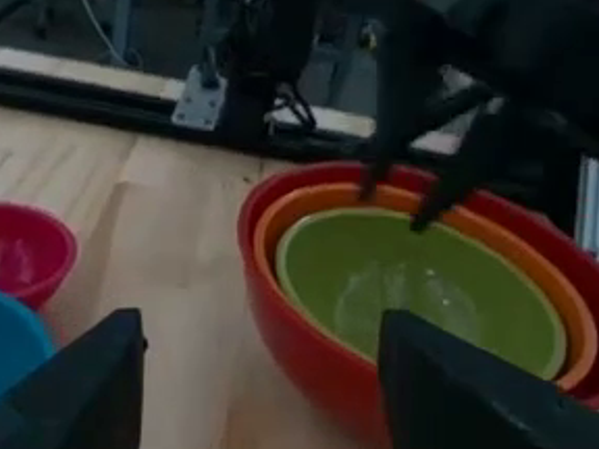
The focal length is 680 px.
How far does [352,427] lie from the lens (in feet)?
1.289

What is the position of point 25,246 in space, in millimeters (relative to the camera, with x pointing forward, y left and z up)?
(489, 207, -16)

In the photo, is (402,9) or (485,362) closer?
(485,362)

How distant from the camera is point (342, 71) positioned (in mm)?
3382

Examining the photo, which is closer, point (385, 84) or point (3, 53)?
point (385, 84)

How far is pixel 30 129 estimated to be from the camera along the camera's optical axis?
0.719 metres

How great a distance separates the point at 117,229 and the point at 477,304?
0.307 meters

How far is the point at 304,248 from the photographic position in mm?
486

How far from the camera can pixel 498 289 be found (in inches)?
19.66

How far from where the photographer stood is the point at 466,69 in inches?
12.90

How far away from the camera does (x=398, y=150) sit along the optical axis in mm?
348

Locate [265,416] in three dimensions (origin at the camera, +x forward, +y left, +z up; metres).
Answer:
(0.444, 0.024, -0.127)

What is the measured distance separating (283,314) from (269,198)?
130 millimetres

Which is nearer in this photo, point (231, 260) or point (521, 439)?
point (521, 439)

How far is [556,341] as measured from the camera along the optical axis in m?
0.440

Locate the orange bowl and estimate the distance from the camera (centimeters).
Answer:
[585, 310], 45.7 centimeters

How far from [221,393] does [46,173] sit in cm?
32.2

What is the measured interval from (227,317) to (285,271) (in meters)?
0.092
